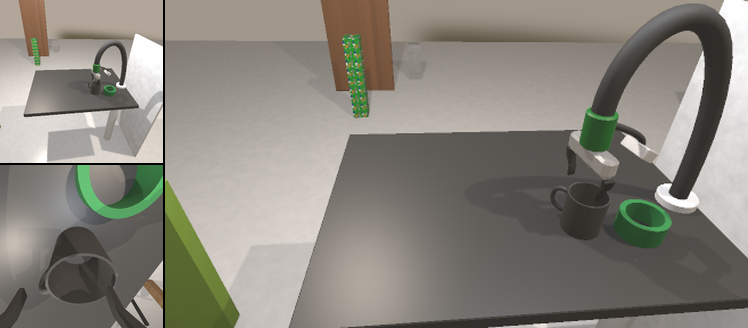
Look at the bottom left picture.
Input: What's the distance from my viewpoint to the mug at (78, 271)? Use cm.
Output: 18.2 centimeters.
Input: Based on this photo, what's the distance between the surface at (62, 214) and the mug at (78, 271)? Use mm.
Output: 108 millimeters.
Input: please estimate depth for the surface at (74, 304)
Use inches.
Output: 5.0 inches.
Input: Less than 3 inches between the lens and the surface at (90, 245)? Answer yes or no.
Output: No.
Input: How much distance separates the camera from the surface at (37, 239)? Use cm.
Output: 16.8 centimeters.
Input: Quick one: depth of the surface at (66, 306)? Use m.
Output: 0.277 meters.
